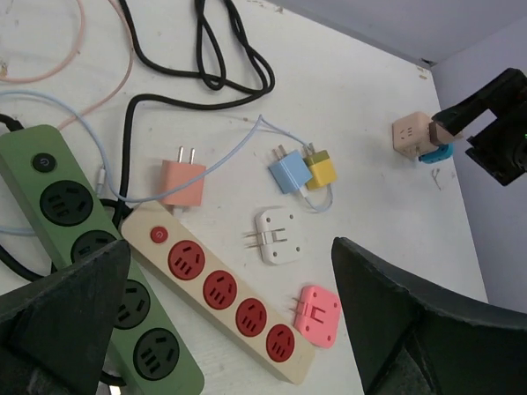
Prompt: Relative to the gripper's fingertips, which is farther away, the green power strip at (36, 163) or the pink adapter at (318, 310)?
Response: pink adapter

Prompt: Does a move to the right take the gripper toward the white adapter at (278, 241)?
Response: yes

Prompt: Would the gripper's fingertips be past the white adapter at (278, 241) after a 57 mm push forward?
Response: no

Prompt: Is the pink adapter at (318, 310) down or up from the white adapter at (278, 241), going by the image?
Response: down

